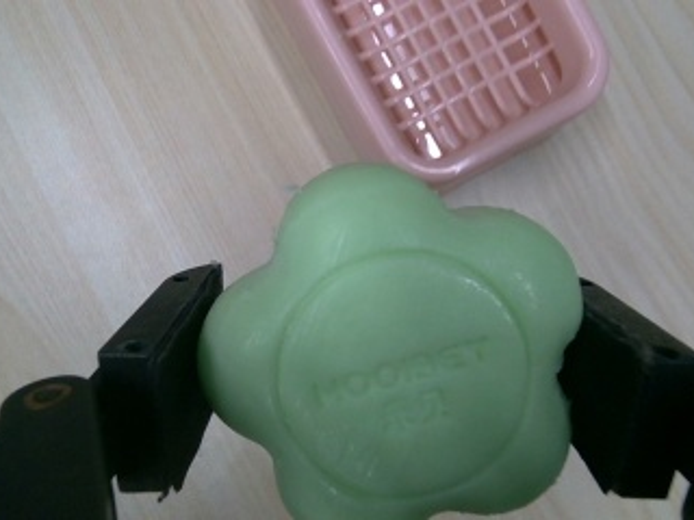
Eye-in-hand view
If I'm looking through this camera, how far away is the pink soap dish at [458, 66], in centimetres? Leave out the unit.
17.4
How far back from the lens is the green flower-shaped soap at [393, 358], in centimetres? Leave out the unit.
6.6
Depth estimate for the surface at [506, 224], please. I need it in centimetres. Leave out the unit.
7.3
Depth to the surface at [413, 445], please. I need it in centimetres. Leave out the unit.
6.8
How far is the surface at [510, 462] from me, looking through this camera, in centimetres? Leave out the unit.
7.2
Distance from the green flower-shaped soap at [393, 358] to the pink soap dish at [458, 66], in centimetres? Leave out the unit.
14.1
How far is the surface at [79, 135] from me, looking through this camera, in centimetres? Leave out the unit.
17.8
